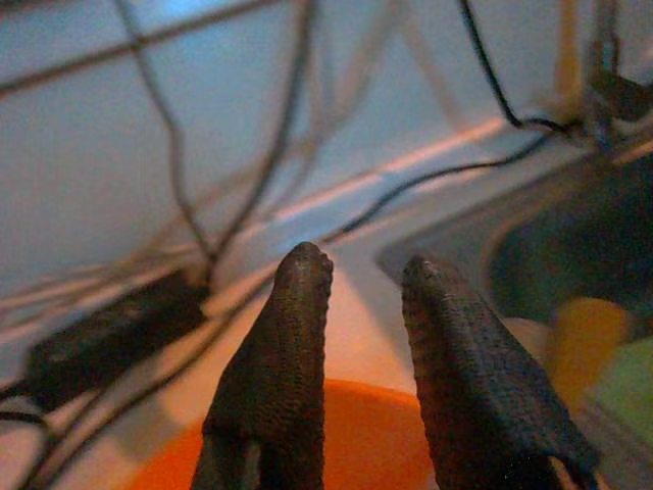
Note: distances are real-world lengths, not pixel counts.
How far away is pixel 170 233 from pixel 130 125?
8.6 centimetres

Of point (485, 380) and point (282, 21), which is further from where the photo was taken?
point (282, 21)

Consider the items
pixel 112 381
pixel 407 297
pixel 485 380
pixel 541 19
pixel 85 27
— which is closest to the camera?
pixel 485 380

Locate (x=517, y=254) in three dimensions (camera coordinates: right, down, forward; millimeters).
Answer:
(142, 6, 313)

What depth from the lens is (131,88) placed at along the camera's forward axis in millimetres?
276

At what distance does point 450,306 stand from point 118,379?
288 mm

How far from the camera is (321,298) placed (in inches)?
3.25

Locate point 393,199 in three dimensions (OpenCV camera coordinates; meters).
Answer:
(0.057, -0.043, 0.378)

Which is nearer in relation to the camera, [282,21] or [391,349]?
[391,349]

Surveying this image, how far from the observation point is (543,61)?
37.0 centimetres

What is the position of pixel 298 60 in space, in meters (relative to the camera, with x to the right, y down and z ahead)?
(-0.024, -0.139, 0.306)

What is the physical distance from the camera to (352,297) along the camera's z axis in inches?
11.73

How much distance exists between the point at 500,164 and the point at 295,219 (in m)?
0.20

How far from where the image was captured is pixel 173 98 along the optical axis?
0.948 feet

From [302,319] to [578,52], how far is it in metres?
0.42

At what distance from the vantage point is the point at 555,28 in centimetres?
36.0

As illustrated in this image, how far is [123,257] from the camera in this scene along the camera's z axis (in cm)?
31.8

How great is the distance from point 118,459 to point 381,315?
17.8cm

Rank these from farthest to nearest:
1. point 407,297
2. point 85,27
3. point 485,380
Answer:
point 85,27, point 407,297, point 485,380

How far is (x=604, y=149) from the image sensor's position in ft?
1.18

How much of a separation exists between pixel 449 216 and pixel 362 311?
12.0cm

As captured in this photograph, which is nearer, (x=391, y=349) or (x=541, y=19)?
(x=391, y=349)

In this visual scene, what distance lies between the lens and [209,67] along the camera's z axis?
0.946ft
